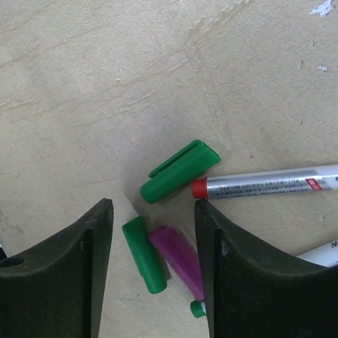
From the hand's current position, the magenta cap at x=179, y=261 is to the right.
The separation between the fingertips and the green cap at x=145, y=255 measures 30 millimetres.
